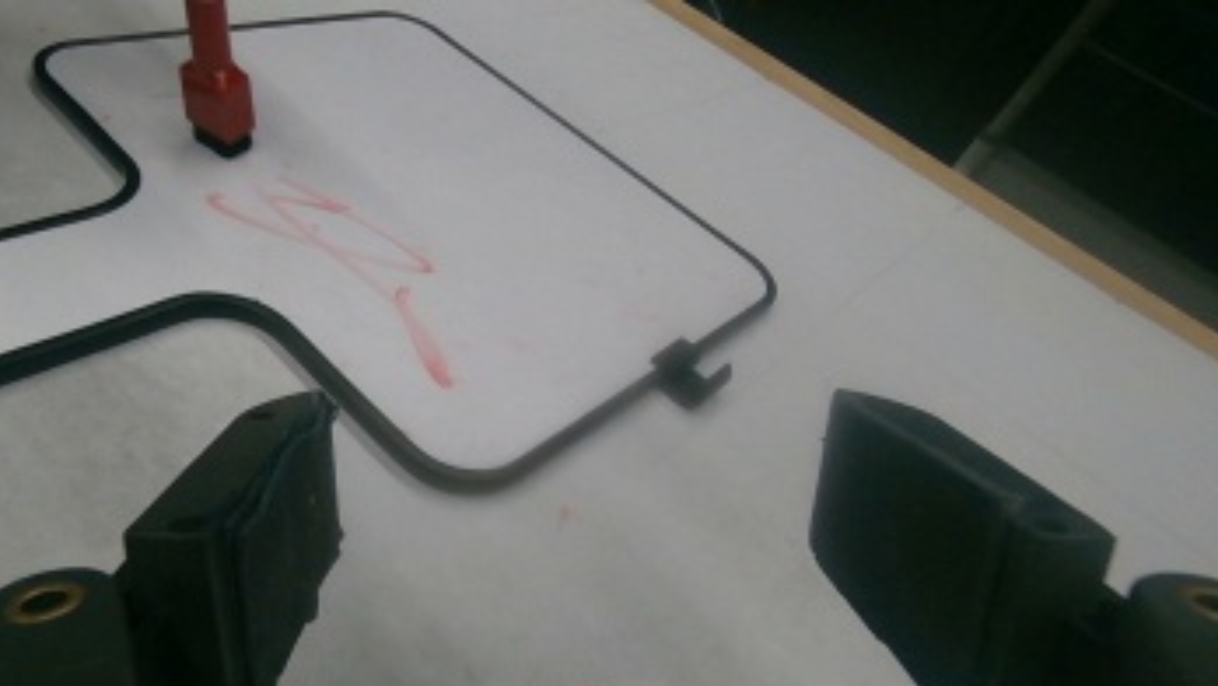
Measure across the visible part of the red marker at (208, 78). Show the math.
True size ≈ 1.6 cm
Edge pixels: (184, 82), (243, 73)
Size in pixels = √((243 - 184)² + (82 - 73)²) = 60 px
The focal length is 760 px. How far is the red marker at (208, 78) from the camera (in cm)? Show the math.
Distance = focal length × true size / size in pixels = 760 × 1.6 / 60 = 20.3 cm
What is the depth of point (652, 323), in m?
0.225
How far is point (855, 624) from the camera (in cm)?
17.8
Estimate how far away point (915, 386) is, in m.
0.252
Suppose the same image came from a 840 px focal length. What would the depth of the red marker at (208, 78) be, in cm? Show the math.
Distance = focal length × true size / size in pixels = 840 × 1.6 / 60 = 22.4 cm
